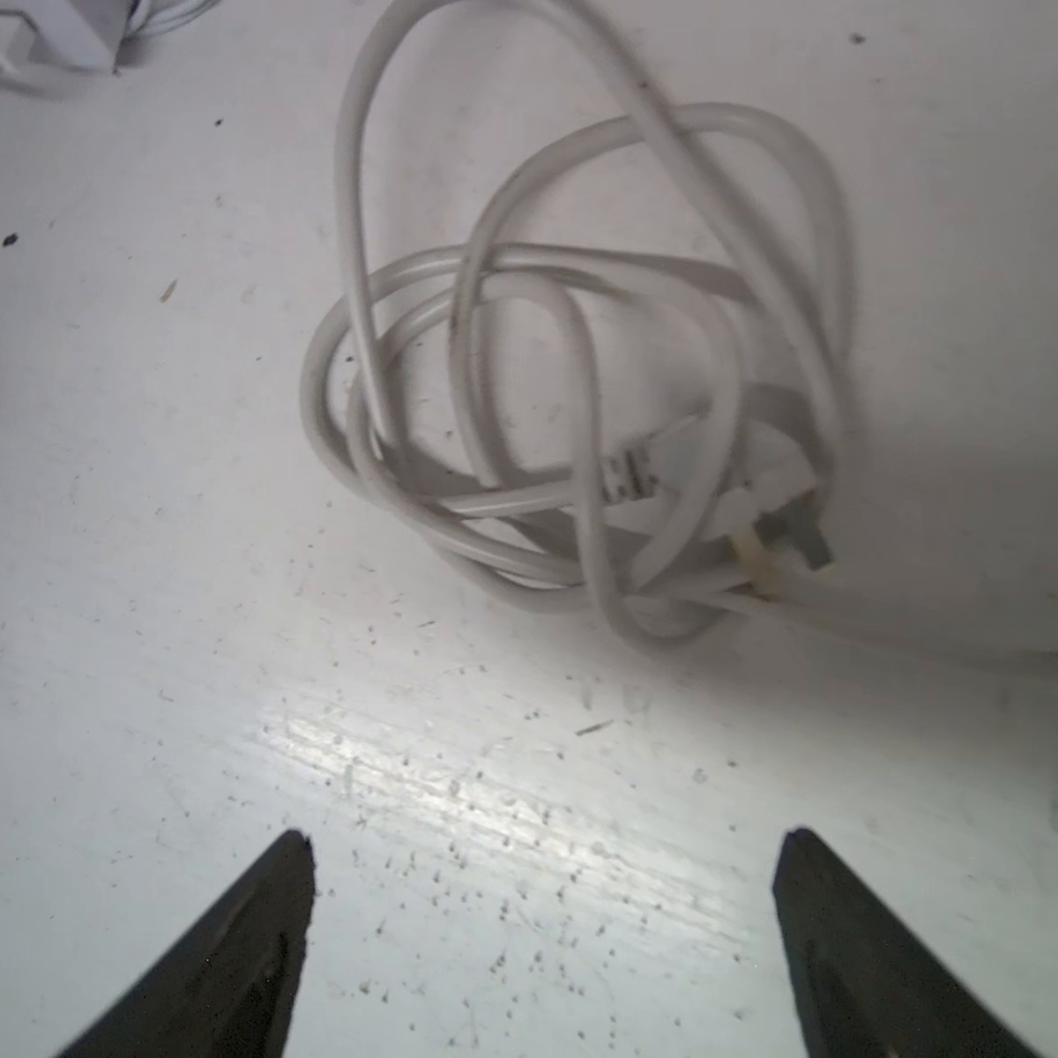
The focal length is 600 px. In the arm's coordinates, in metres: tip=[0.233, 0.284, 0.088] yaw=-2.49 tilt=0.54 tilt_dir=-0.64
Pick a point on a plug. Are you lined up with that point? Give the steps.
Plug: pixel (760, 495)
Going straight down, the gripper lands at: (587, 720)
Gap right in the image ≈ 0.043 m
Gap up in the image ≈ 0.058 m
Image right, in the arm's axes = (cos(yaw), sin(yaw)) = (cos(-2.49), sin(-2.49)) = (-0.795, -0.606)
Image up, in the arm's axes = (-sin(yaw), cos(yaw)) = (0.606, -0.795)
Move = gap right × image right + gap up × image up = 0.043 × (-0.795, -0.606) + 0.058 × (0.606, -0.795) = (0.001, -0.072) m
Goal = tip + move = (0.233, 0.284) + (0.001, -0.072) = (0.234, 0.212) m
Distance to move = √(0.001² + (-0.072)²) = 0.072 m
Lined up (within 0.02 m)? 0.072 ≥ 0.02, so no
